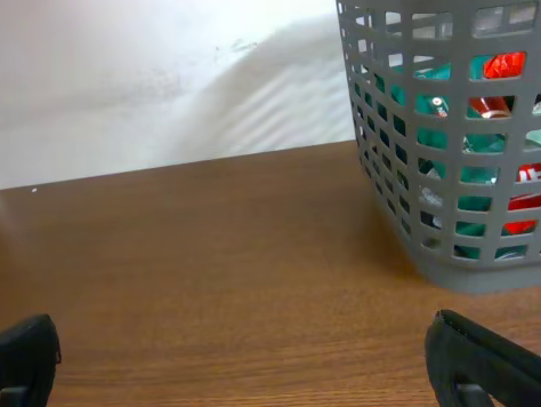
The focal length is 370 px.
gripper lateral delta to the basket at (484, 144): 14.5 cm to the right
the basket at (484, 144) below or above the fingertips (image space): above
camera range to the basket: 22.6 cm
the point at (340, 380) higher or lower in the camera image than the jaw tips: lower
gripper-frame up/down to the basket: 0.4 cm up
